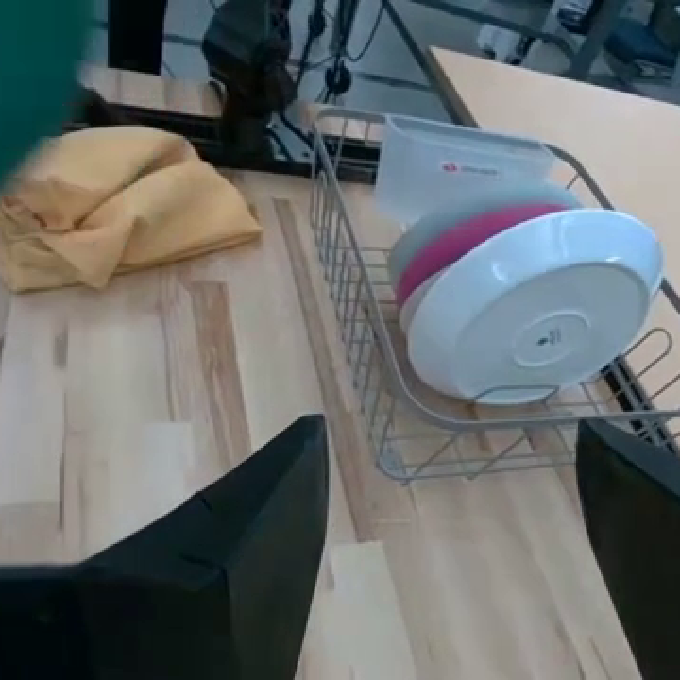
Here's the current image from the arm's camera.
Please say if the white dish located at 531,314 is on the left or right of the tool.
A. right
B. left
A
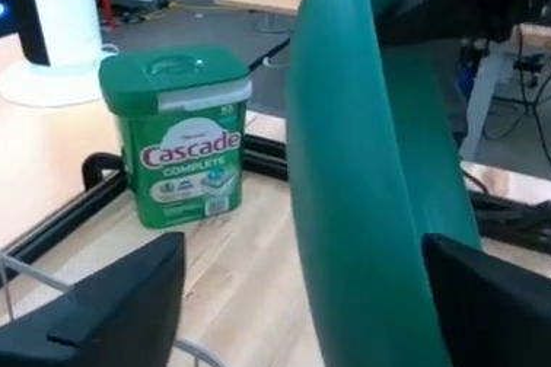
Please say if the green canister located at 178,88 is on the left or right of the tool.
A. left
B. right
A
